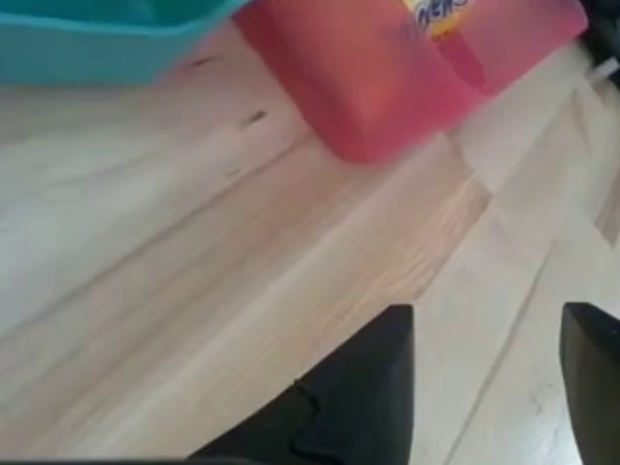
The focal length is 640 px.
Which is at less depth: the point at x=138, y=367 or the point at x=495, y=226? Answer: the point at x=138, y=367
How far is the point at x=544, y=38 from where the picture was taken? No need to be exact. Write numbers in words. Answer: thirty-four centimetres
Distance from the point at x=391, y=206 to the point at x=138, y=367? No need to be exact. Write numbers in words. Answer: thirteen centimetres
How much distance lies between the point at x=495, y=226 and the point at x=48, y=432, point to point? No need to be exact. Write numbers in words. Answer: twenty-two centimetres
